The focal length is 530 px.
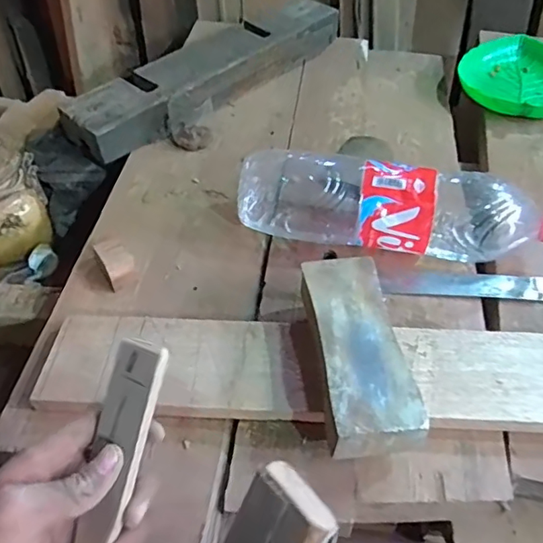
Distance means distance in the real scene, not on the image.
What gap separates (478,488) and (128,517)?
0.849 ft

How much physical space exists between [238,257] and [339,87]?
0.35m

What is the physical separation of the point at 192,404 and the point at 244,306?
122 mm

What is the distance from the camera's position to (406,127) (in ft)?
2.31

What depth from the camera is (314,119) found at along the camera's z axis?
2.338 ft

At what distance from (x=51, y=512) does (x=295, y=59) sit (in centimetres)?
69.8

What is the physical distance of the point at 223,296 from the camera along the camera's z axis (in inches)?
20.44

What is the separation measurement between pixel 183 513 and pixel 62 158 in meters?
0.48

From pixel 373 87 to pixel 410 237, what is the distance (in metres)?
0.35

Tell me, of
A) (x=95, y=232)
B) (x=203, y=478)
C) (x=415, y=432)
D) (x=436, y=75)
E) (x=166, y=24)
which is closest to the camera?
(x=415, y=432)

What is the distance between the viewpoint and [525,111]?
26.95 inches

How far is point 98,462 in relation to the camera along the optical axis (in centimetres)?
28.5

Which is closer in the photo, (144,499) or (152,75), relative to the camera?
(144,499)

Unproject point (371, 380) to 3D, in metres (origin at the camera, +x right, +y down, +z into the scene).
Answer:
(0.073, 0.079, 0.388)

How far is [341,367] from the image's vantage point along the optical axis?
39.6 cm

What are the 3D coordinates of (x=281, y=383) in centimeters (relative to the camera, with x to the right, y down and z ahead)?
(0.8, 9.1, 43.4)

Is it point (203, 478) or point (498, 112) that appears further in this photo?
point (498, 112)

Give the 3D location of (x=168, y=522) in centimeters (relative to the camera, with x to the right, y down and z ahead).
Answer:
(-7.4, 18.0, 38.7)

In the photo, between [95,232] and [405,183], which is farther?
[95,232]

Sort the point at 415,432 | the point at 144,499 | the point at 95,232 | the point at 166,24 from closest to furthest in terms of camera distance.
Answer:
1. the point at 144,499
2. the point at 415,432
3. the point at 95,232
4. the point at 166,24

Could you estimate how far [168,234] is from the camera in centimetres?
57.1

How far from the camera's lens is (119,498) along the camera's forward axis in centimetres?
28.5

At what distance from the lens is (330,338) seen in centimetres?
41.3
